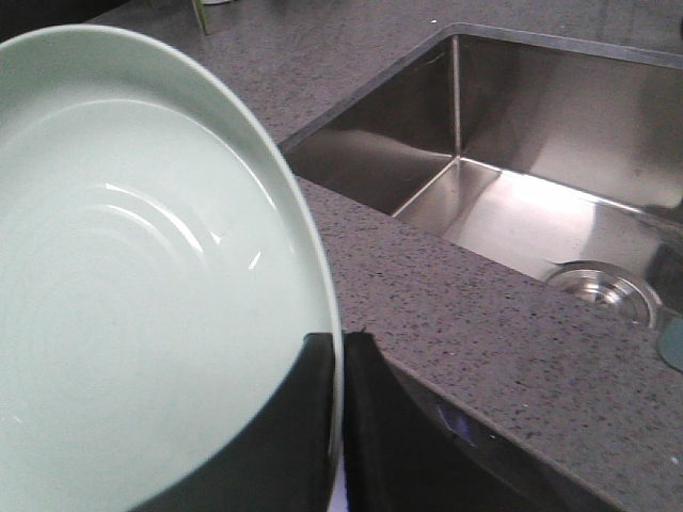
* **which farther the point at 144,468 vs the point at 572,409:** point at 572,409
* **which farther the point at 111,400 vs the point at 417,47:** point at 417,47
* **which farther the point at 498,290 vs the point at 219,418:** point at 498,290
